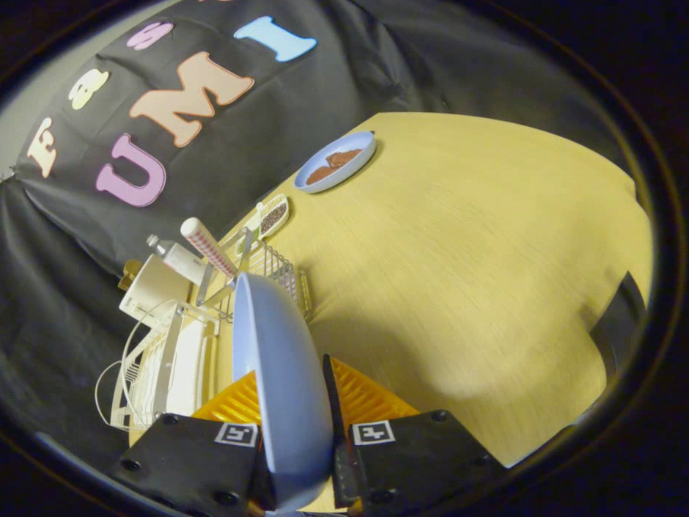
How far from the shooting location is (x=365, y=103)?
2.055ft

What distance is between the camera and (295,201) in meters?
0.485

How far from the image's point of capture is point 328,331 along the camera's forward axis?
0.751 ft

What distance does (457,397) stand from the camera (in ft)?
0.409

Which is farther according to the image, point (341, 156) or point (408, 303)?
point (341, 156)

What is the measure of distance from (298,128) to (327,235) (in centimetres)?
58.3

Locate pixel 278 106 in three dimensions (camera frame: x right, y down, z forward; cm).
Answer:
(-18.8, -57.3, 61.2)

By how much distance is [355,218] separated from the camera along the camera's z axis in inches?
12.88

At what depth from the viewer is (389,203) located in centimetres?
30.8

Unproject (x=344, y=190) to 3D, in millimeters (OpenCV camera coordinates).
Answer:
(2, -134, 399)

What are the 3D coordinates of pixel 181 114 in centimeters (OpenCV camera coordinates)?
(-51.7, -58.0, 52.1)

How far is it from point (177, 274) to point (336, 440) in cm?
69.9

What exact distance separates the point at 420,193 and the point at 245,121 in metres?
0.680

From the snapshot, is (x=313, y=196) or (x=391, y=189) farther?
(x=313, y=196)

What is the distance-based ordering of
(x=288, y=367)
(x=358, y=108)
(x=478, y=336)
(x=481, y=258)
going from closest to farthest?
(x=288, y=367) < (x=478, y=336) < (x=481, y=258) < (x=358, y=108)

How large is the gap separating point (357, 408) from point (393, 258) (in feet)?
0.601

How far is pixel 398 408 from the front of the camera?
0.273ft

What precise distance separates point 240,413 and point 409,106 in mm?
910

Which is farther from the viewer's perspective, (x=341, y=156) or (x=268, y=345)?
(x=341, y=156)

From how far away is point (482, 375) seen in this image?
12.6cm

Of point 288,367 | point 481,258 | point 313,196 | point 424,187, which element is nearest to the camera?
point 288,367

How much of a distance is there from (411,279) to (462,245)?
0.062m

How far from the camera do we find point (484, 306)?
0.160m
